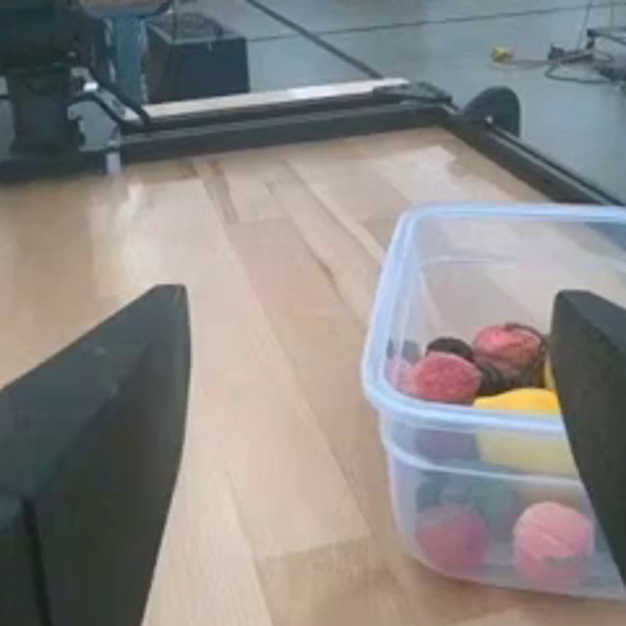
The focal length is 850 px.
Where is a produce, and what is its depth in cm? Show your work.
Position in the image: (551, 528)
Edge pixels: (515, 546), (590, 546)
Apparent size = 590 − 515 = 75 px
Actual size ≈ 2.5 cm
Depth = focal length × actual size / apparent size = 850 × 2.5 / 75 = 28.3 cm
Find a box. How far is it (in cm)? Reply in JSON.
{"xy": [481, 259], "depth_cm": 41.3}
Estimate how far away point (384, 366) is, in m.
0.29
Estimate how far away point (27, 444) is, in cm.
6.6
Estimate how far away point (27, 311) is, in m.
0.51
